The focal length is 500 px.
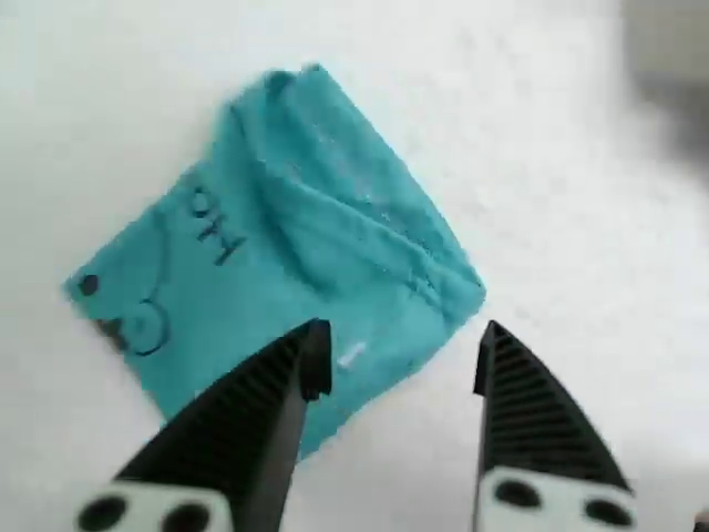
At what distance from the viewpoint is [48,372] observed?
265mm

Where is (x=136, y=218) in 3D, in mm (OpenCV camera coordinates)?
(-109, -24, 252)

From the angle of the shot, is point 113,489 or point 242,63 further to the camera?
point 242,63

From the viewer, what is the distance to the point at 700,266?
9.89 inches

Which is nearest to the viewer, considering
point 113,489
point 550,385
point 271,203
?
point 113,489

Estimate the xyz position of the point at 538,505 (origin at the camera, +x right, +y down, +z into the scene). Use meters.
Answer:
(0.027, 0.035, 0.074)

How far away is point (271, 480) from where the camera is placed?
9.1 centimetres

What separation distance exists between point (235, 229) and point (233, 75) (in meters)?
0.075

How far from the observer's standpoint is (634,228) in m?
0.250

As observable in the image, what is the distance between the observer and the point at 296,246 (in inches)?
9.32

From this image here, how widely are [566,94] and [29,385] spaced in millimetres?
311

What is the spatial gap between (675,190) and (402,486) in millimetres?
204

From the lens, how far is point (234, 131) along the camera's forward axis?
24.2 centimetres

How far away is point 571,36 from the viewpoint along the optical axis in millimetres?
237

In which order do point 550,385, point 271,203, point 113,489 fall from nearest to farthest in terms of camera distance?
1. point 113,489
2. point 550,385
3. point 271,203

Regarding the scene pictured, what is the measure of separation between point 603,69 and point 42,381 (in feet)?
1.064

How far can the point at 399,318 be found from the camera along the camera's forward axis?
9.33 inches

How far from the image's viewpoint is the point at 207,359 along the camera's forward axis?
0.819 feet

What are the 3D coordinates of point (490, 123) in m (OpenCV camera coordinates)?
(0.066, -0.069, 0.244)

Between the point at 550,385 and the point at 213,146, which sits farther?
the point at 213,146

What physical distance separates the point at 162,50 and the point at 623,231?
0.795ft

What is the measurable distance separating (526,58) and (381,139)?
0.079 metres
